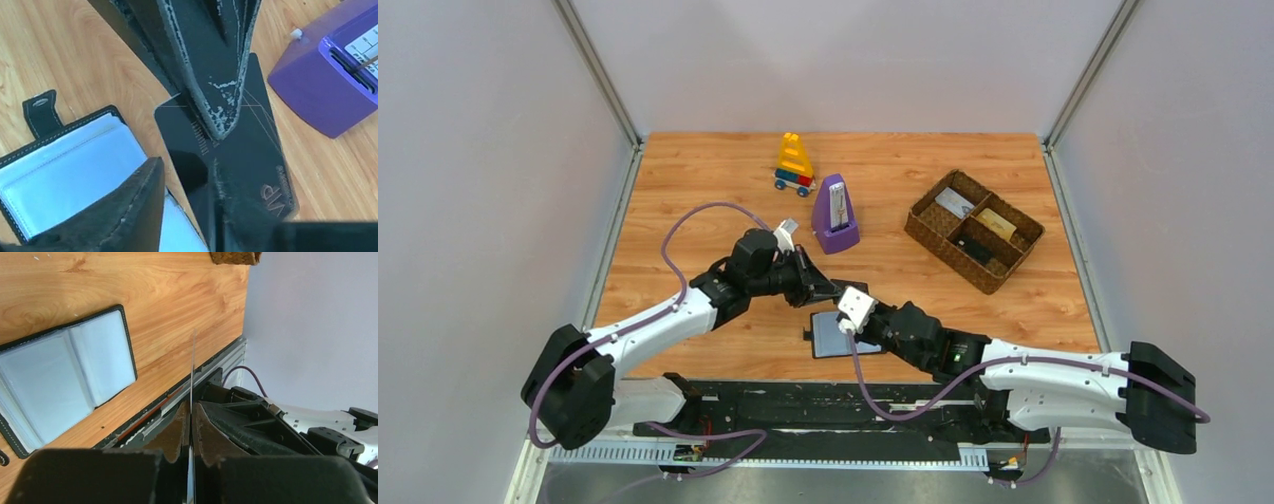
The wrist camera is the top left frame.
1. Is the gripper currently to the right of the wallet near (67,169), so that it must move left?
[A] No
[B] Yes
[B] Yes
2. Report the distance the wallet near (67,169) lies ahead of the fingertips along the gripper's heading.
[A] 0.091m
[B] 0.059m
[B] 0.059m
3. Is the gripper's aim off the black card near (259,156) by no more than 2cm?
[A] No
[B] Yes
[A] No
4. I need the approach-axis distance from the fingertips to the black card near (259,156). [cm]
1.1cm.
